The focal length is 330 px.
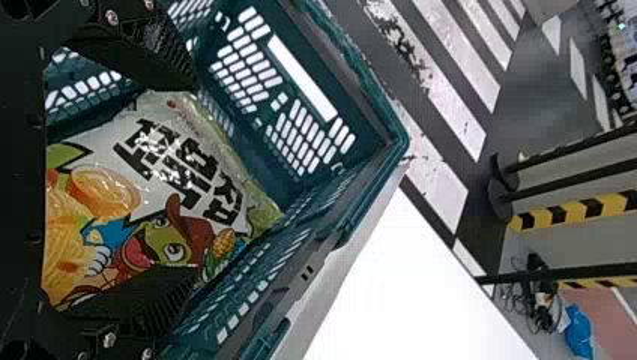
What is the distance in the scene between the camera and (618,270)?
1304 millimetres

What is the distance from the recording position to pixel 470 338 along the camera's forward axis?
48.6 centimetres

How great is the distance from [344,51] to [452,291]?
410 millimetres

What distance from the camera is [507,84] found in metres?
3.309

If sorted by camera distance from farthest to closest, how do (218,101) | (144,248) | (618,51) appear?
(618,51)
(218,101)
(144,248)

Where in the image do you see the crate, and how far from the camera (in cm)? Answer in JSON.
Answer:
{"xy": [346, 195], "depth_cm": 23.7}

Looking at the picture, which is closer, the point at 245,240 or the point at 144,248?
the point at 144,248

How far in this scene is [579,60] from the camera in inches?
252.60

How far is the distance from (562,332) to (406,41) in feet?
7.800

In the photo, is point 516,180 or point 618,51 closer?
point 516,180

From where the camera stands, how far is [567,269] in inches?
56.83

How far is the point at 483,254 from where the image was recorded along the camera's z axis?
2.017 m

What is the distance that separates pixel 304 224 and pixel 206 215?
7.9cm

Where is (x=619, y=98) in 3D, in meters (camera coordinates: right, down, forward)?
(6.511, -1.742, 6.991)

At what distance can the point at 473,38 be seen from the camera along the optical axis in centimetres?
315.9

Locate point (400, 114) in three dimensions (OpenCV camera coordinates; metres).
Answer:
(0.490, -0.384, 1.953)

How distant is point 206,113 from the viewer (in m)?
0.303

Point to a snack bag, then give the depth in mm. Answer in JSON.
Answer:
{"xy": [181, 173], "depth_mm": 260}

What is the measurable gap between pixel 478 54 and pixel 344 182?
341.0 centimetres
